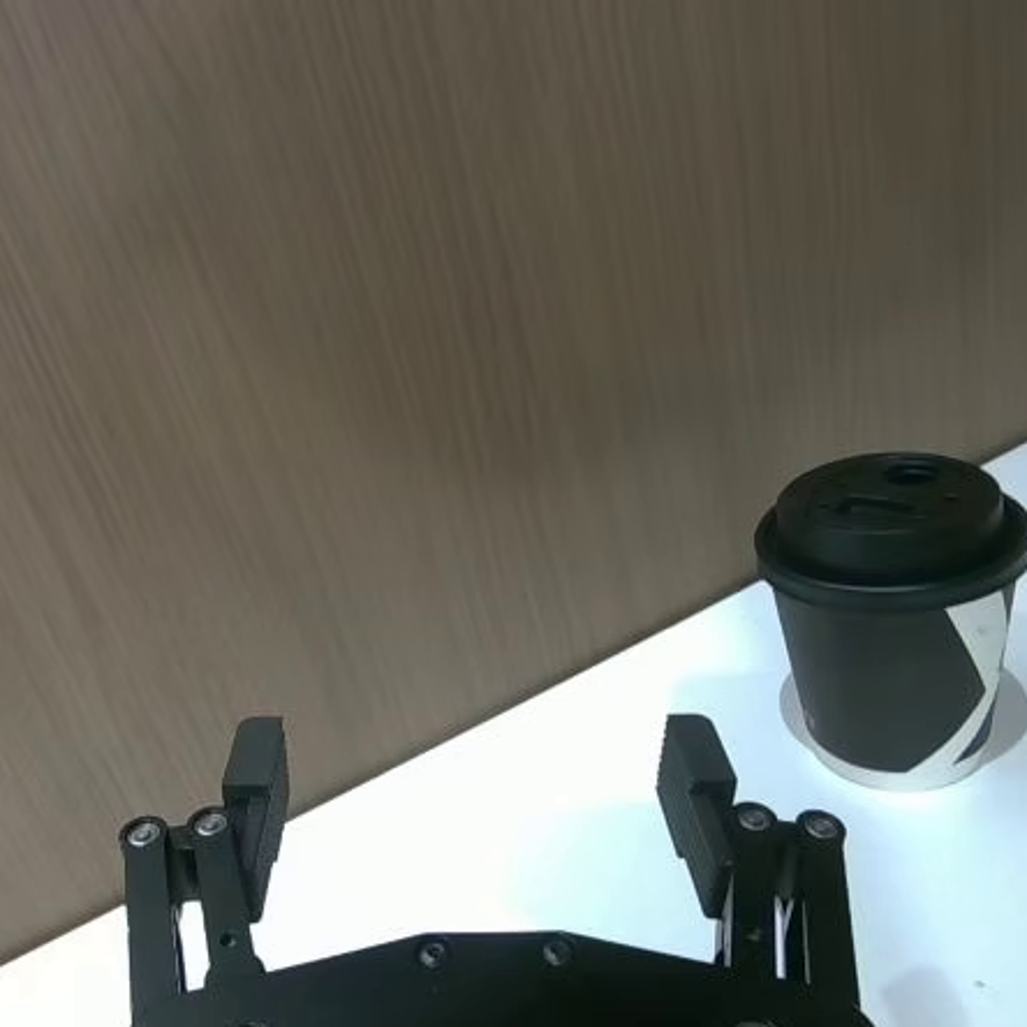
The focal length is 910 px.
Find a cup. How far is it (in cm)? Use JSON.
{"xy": [896, 627], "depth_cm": 29.5}
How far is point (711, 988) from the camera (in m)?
0.12
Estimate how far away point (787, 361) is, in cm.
46.7
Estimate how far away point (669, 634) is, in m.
0.48
